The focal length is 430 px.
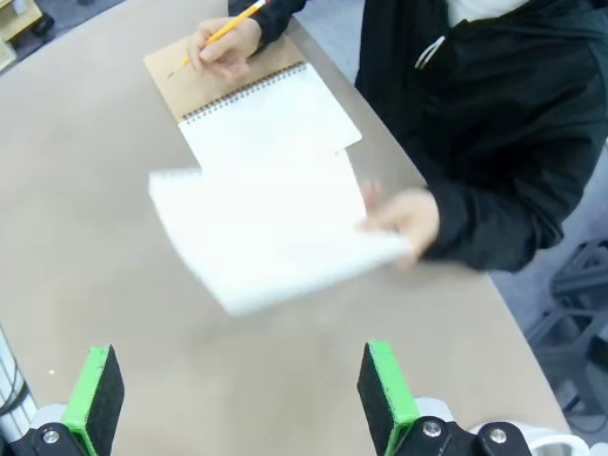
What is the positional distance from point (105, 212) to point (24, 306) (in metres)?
0.170

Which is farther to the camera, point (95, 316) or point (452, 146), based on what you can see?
point (452, 146)

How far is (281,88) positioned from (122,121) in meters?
0.228

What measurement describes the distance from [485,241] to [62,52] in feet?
2.251

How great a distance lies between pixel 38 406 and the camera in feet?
1.444

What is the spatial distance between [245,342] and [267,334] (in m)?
0.028

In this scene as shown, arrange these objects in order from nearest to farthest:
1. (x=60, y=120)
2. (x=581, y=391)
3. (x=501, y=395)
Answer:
1. (x=501, y=395)
2. (x=60, y=120)
3. (x=581, y=391)

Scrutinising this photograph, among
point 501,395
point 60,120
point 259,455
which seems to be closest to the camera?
point 259,455

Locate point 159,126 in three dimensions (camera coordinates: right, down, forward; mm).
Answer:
(-196, -142, 554)

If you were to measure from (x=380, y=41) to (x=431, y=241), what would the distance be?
0.308 m

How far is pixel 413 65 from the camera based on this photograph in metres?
0.554

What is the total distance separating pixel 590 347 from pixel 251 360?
1058mm

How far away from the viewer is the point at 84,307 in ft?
1.579

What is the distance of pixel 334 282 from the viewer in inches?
20.30

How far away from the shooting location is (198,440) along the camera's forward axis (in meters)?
0.452

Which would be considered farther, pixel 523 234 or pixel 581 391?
pixel 581 391

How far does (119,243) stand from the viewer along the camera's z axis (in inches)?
19.96

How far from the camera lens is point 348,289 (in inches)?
20.25

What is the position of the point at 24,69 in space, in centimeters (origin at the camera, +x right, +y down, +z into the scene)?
(-45.8, -27.2, 56.9)

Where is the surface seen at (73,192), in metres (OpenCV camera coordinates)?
(-0.310, -0.052, 0.520)

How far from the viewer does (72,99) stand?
1.832ft

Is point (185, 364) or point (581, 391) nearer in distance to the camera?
point (185, 364)

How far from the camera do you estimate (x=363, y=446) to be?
464 mm
